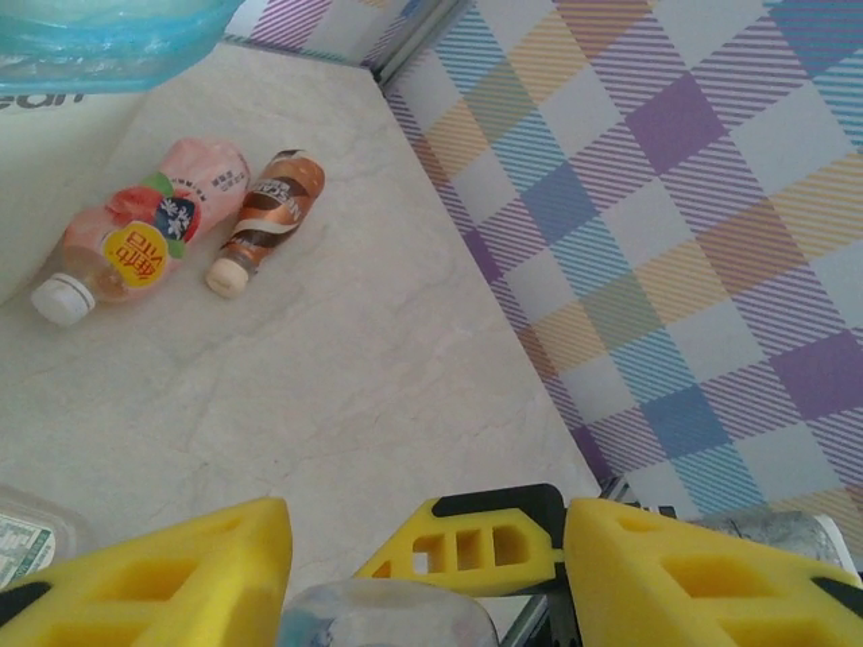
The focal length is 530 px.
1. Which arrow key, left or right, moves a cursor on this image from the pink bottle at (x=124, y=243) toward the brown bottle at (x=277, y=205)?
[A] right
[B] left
A
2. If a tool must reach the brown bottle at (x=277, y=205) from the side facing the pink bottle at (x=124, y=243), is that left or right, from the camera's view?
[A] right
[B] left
B
